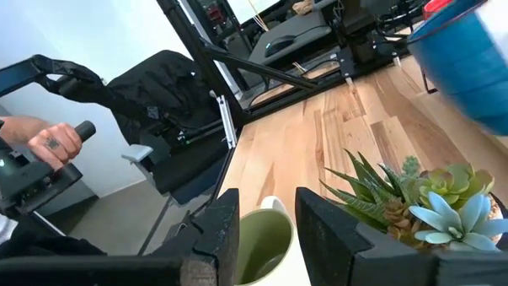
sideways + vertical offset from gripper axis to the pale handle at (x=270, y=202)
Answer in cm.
2.3 centimetres to the right, 11.7 centimetres down

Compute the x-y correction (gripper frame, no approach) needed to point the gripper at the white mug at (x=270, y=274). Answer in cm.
1.4 centimetres to the right, 12.9 centimetres down

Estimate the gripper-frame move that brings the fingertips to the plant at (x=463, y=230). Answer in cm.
14.6 centimetres to the right, 6.3 centimetres down, 6.5 centimetres forward

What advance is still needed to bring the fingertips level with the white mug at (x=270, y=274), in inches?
roughly 3.6 inches

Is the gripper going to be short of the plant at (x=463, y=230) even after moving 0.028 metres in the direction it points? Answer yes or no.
yes

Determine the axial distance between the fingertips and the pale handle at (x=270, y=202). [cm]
roughly 19.5 centimetres

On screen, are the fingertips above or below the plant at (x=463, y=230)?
above

